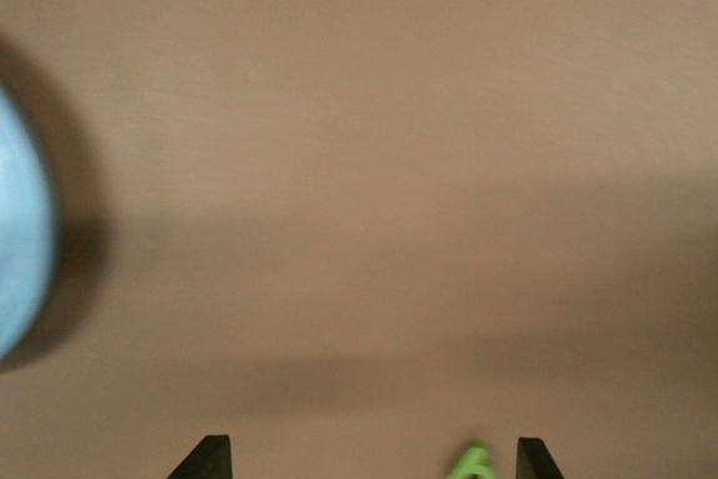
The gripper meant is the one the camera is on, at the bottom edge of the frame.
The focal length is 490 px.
Along the gripper's pointing direction, the blue plate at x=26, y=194 lies ahead of the fingertips by 8.7cm.
To reach the blue plate, the hand has to go left.
Relative to where the jaws point in the wrist view, the blue plate is 9.9cm up.
